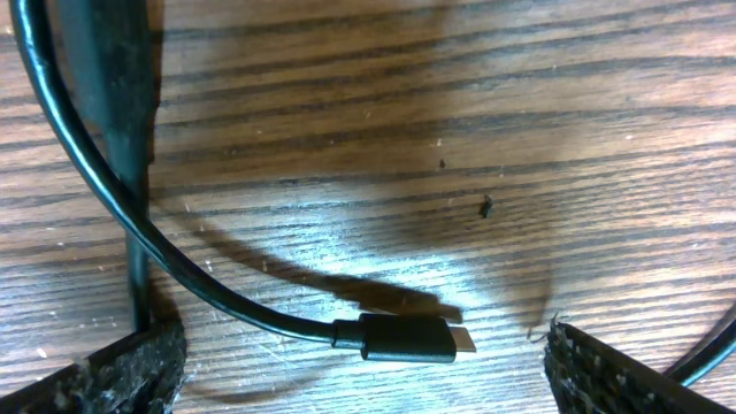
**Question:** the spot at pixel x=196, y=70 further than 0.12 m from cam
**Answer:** no

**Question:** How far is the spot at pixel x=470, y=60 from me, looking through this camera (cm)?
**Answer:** 7.1

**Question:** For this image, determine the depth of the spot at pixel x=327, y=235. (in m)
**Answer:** 0.086

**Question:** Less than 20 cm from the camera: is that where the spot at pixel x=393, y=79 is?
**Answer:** yes

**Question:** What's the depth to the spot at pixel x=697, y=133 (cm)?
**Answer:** 7.9

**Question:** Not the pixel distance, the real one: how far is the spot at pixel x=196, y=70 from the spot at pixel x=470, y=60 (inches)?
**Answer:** 2.0

